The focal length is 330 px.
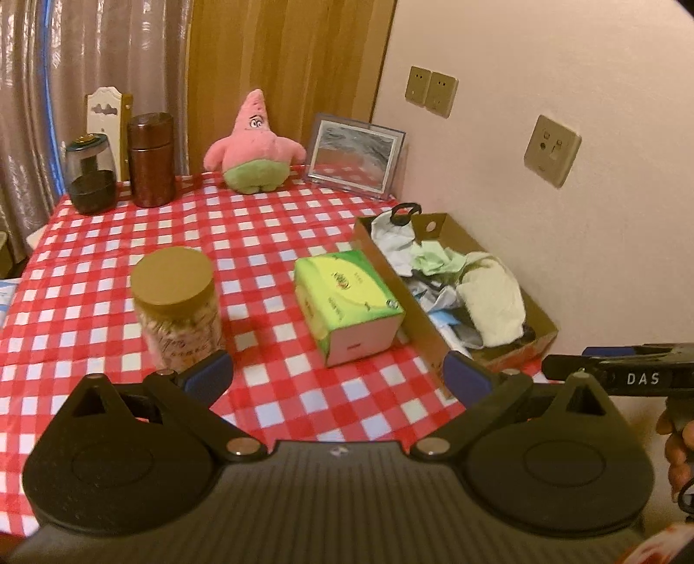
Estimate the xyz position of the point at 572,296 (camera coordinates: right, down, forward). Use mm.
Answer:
(352, 31, 397)

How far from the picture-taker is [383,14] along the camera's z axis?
2.104 feet

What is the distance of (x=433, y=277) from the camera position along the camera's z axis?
50.6cm

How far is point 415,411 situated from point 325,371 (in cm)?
12.3

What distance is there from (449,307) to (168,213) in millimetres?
577

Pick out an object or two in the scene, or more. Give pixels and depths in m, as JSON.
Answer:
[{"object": "cardboard box", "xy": [545, 323], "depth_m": 0.436}, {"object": "checked tablecloth", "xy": [260, 226], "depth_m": 0.618}]

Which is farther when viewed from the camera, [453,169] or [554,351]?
[453,169]

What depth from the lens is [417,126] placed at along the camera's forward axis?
26.90 inches

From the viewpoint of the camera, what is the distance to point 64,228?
504mm

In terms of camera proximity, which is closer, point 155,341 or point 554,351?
point 155,341

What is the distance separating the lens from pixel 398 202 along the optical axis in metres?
0.779

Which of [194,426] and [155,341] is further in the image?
[155,341]

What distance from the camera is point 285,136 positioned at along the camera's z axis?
2.618 ft

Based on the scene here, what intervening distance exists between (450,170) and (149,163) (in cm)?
62.5

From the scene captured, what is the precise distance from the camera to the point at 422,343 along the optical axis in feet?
1.375

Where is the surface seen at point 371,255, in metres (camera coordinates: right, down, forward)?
(0.052, -0.032, 0.527)

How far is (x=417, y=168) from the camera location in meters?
0.716

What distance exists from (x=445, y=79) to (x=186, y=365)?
2.237 ft
